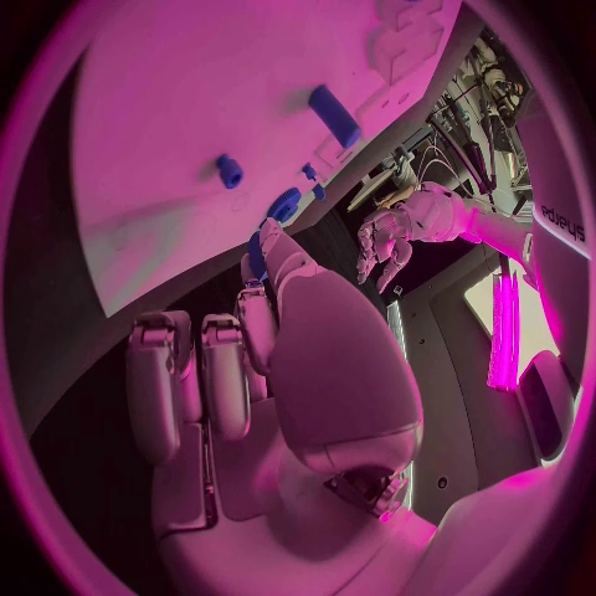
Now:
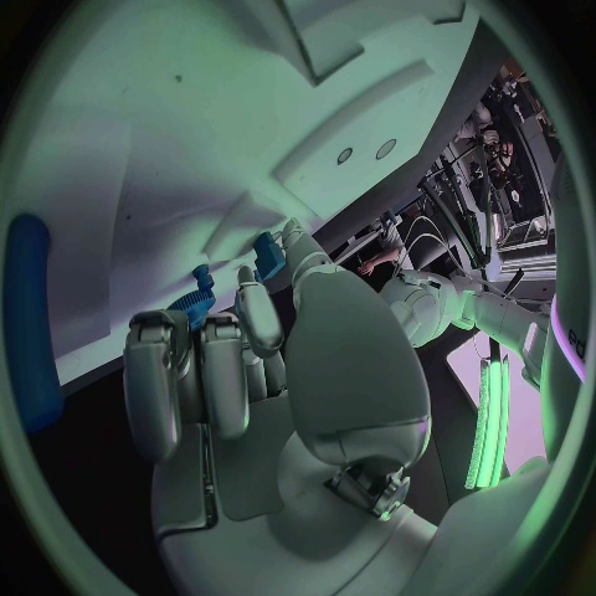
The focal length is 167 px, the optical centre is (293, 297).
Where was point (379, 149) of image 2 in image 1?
[399, 100]
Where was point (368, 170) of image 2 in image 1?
[392, 111]
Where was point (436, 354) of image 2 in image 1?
[455, 291]
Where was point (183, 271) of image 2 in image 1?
[301, 164]
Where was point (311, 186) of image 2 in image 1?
[368, 120]
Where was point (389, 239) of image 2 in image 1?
[403, 176]
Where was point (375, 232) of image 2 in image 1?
[389, 170]
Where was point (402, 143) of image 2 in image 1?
[411, 94]
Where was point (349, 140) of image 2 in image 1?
[387, 98]
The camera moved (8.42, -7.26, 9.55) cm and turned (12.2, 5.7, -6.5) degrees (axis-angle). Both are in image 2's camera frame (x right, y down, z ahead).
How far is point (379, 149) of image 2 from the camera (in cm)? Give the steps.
In image 1: (399, 100)
Lens distortion: too large to triangulate
Depth ≈ 10.1 cm
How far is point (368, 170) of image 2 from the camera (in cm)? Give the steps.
In image 1: (392, 111)
Lens distortion: too large to triangulate
Depth ≈ 12.8 cm
